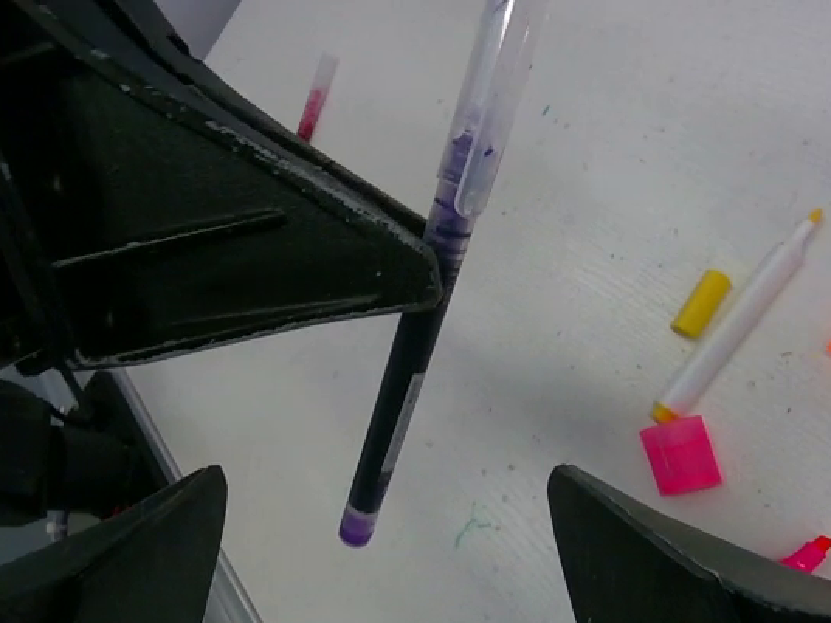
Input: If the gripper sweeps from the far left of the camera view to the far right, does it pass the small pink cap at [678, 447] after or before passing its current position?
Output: After
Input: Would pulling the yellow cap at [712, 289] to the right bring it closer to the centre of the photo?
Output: No
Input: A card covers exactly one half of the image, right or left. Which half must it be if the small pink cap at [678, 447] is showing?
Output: Left
